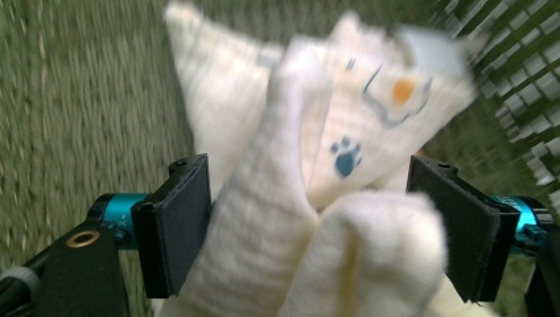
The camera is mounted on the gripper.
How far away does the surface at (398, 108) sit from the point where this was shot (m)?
Close to 0.161 m.
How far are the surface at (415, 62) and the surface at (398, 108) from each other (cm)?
They're about 3.7 cm apart.
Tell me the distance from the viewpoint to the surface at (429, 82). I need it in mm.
165 mm, roughly.
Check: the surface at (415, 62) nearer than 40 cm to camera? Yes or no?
yes
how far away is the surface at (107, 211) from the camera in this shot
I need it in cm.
About 7.7 cm.
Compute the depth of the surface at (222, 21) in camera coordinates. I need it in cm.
Maybe 18.0 cm.
